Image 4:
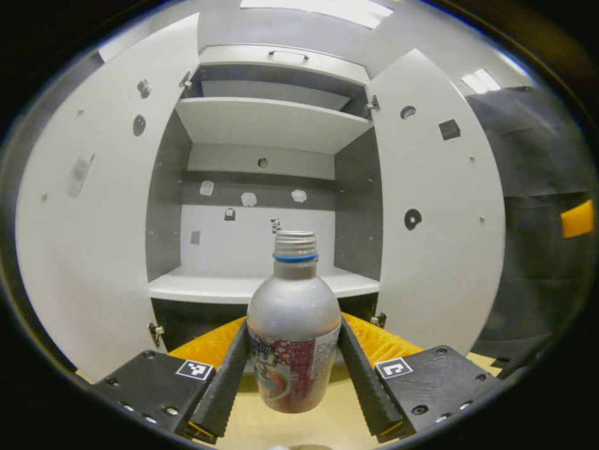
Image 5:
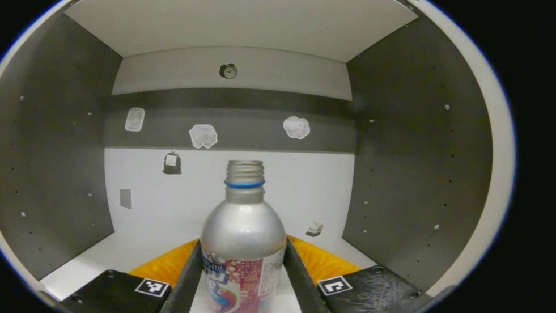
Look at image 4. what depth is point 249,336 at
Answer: 10.3 centimetres
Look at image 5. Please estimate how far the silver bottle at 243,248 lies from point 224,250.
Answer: 1.2 centimetres
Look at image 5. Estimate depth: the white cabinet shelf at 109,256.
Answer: 14.8 centimetres
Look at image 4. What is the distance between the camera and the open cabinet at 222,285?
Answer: 34.6 centimetres
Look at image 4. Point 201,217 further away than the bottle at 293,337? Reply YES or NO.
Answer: YES
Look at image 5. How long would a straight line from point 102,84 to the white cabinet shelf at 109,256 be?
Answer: 33.8 centimetres
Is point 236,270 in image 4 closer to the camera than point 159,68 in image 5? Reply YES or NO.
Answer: NO
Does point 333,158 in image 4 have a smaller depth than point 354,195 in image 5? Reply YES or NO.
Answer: NO
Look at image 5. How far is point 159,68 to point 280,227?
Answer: 32.0 centimetres
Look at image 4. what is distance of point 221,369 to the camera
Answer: 6.7 centimetres
